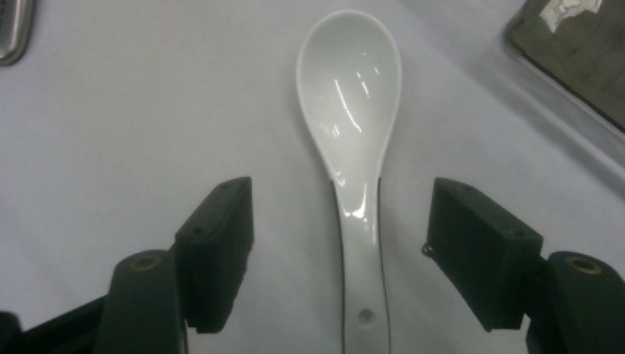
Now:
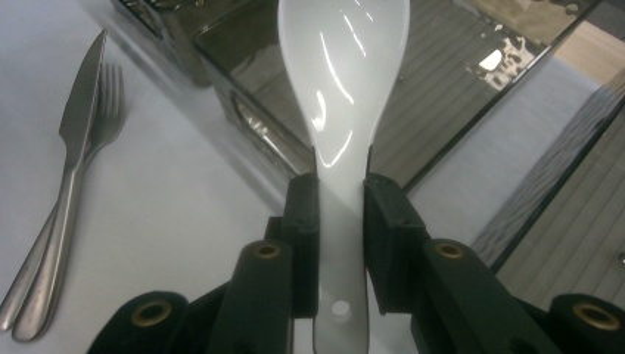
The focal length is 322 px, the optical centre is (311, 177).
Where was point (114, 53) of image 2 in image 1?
out of view
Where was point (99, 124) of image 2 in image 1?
out of view
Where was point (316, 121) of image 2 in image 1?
moved
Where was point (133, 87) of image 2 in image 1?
out of view
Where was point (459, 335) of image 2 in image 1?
on the gripper
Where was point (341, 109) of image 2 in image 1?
moved
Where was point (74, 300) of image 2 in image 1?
[58, 26]
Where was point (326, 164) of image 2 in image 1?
moved
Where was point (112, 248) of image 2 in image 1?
out of view
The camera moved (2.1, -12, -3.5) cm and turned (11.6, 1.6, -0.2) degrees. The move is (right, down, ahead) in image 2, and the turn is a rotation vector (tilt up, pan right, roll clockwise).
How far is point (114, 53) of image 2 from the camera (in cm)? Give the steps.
Match in image 1: out of view, so can't triangulate
Depth ≈ 28.6 cm
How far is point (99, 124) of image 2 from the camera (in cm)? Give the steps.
Match in image 1: out of view, so can't triangulate
Depth ≈ 24.7 cm
